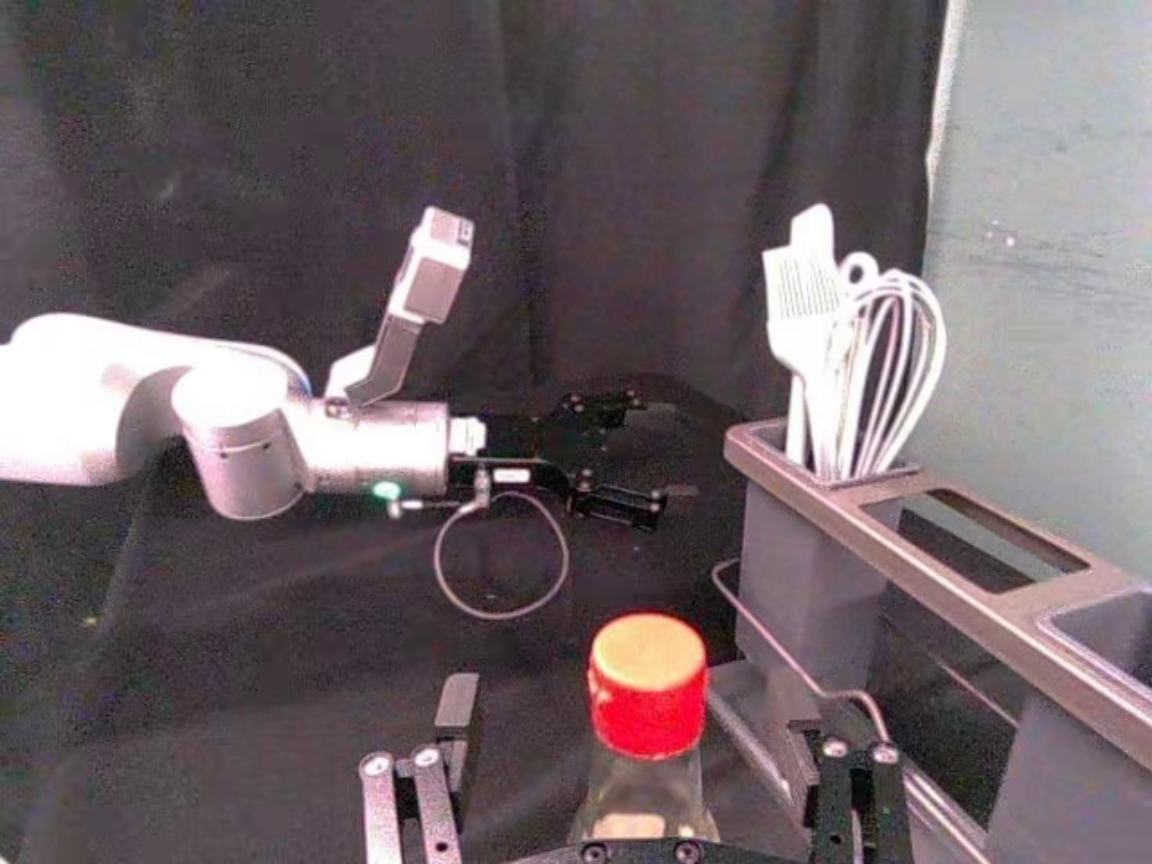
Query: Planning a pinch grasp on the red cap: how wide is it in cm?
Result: 2.8 cm
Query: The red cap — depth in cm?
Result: 17.1 cm
